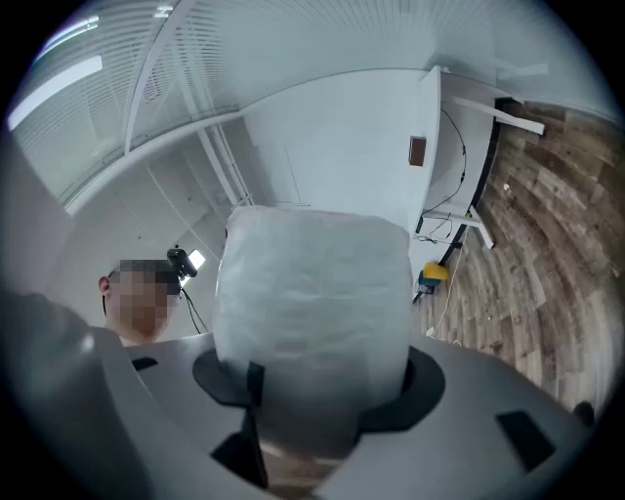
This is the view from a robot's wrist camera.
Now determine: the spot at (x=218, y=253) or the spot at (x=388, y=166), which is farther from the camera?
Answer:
The spot at (x=218, y=253) is deeper.
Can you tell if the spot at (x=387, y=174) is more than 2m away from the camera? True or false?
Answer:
False.
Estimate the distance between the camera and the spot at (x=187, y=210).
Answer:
Depth: 1.86m.
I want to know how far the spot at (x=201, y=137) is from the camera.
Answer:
Looks like 1.18m.
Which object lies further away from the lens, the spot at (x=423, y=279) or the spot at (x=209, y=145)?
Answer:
The spot at (x=423, y=279), by depth.
